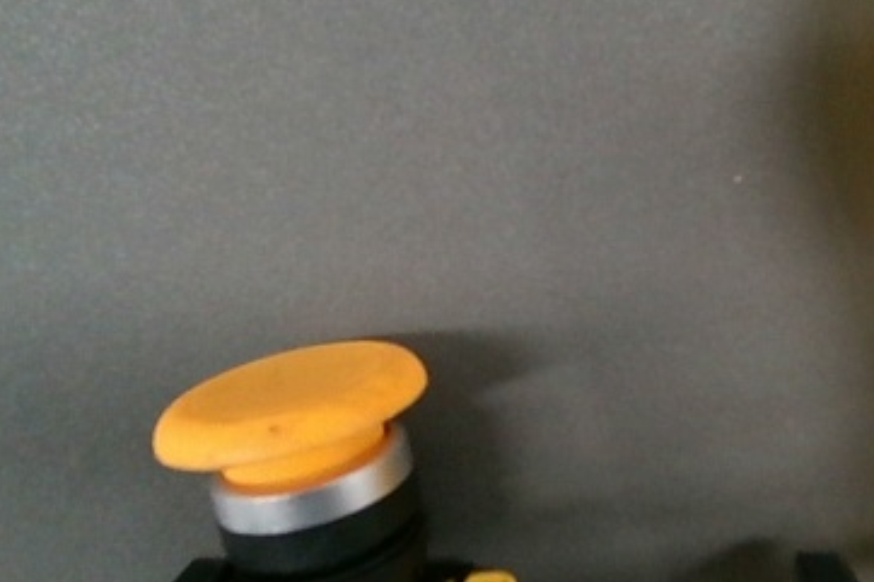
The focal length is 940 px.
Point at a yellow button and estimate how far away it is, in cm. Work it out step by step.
Position in the image: (293, 421)
Opposite edges: (166, 463), (427, 376)
Apparent size = sqrt((427 - 166)^2 + (463 - 376)^2) = 275 px
Physical size: about 3.8 cm
Distance from the camera = focal length * physical size / apparent size = 940 * 3.8 / 275 = 13.0 cm
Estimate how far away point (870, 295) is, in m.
0.151
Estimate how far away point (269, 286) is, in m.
0.153
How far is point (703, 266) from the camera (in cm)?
15.1
